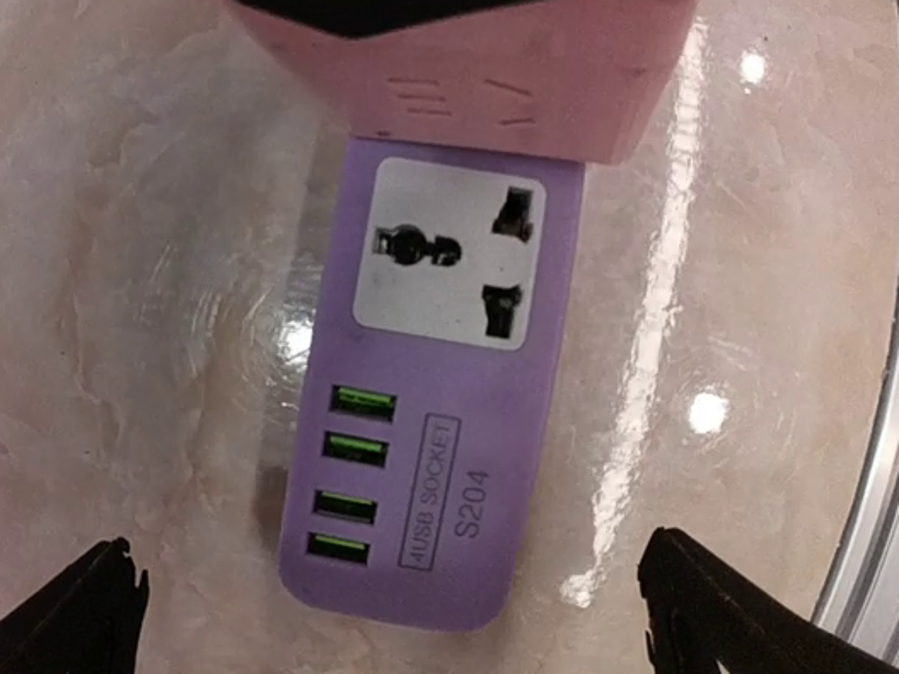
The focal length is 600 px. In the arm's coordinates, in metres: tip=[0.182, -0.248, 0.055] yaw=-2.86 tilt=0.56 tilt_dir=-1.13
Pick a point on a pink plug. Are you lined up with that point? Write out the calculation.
Pink plug: at (516, 65)
Spot straight below the gripper: (396, 543)
Error right in the image ≈ 0.021 m
Error up in the image ≈ 0.076 m
Image right, in the arm's axes = (cos(yaw), sin(yaw)) = (cos(-2.86), sin(-2.86)) = (-0.961, -0.278)
Image up, in the arm's axes = (-sin(yaw), cos(yaw)) = (0.278, -0.961)
Move = error right · image right + error up · image up = 0.021 · (-0.961, -0.278) + 0.076 · (0.278, -0.961) = (0.001, -0.079) m
Target = tip + move = (0.182, -0.248) + (0.001, -0.079) = (0.183, -0.327) m
Length of the move = √(0.001² + (-0.079)²) = 0.079 m
Lined up (within 0.02 m)? 0.079 ≥ 0.02, so no
